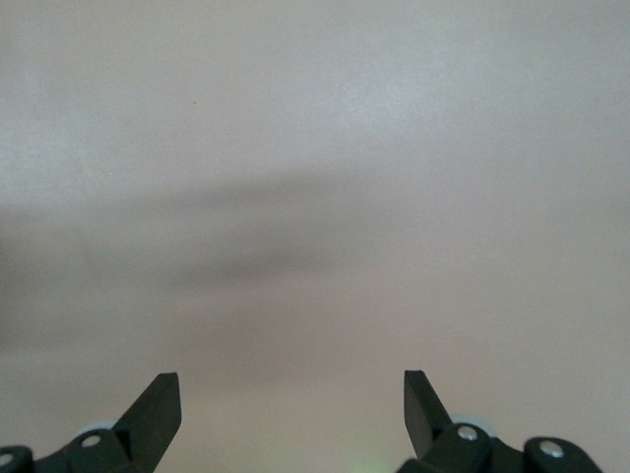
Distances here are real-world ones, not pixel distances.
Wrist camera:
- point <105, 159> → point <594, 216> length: 693 millimeters
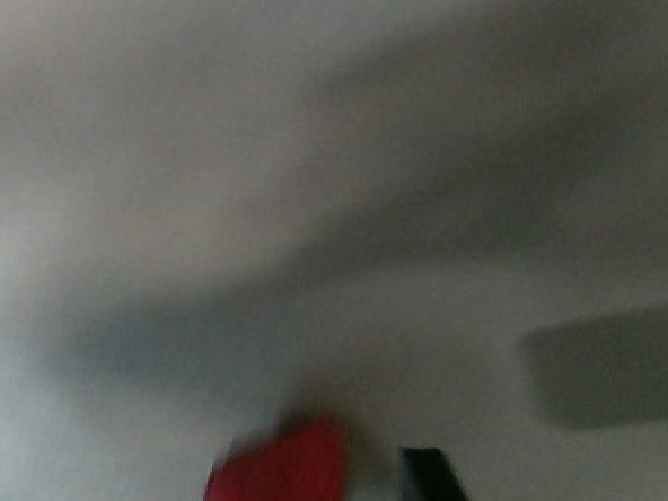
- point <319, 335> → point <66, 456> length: 104 millimeters
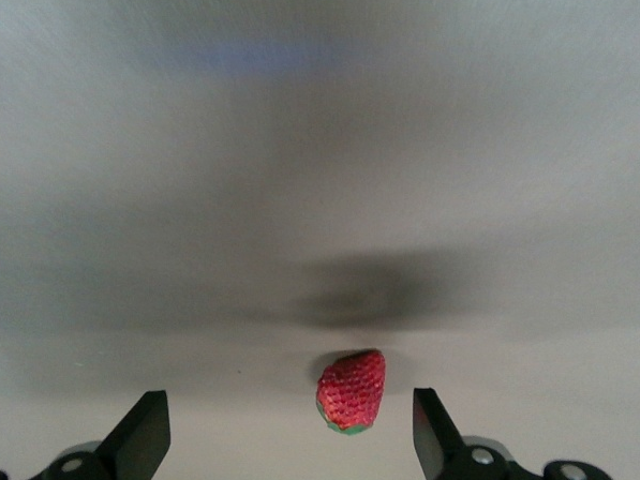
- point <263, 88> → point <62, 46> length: 68 millimeters
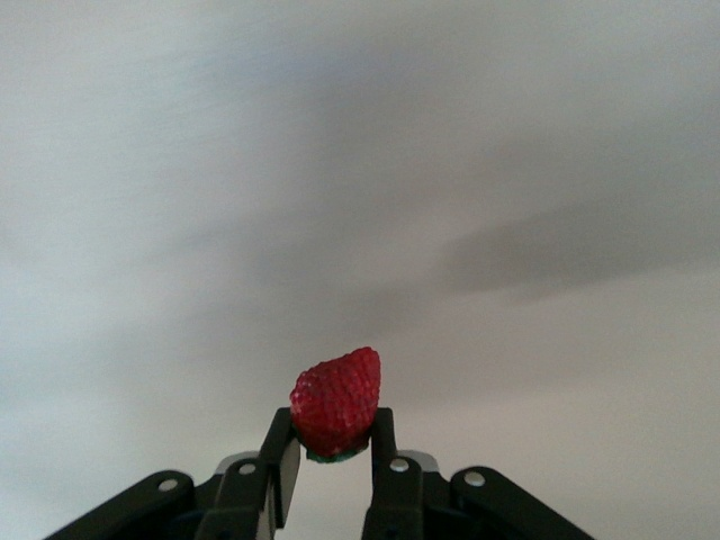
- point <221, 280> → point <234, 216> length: 45 millimeters
